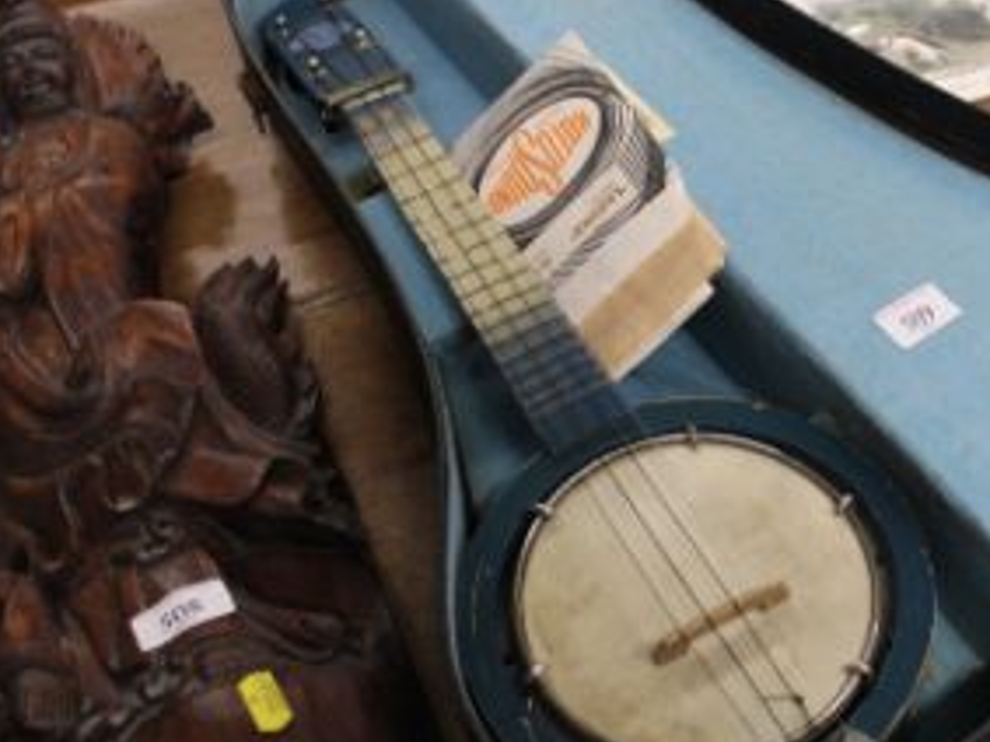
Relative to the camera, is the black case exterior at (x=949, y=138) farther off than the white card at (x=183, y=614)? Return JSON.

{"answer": true}

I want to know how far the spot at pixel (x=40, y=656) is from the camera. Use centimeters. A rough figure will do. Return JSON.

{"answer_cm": 72}

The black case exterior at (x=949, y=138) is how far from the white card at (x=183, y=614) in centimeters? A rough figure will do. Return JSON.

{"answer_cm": 45}

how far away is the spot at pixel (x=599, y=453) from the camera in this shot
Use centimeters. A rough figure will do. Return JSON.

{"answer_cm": 77}

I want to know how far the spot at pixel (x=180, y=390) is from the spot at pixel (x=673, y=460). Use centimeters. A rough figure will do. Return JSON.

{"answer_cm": 23}

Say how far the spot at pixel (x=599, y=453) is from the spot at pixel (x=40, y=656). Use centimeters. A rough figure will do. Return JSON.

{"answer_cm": 26}

